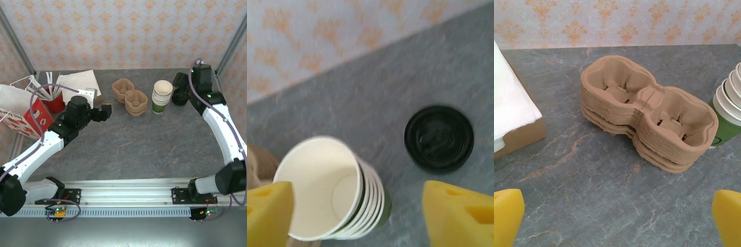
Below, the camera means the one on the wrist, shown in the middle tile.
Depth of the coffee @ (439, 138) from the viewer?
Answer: 0.327 m.
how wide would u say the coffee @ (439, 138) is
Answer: 0.090 m.
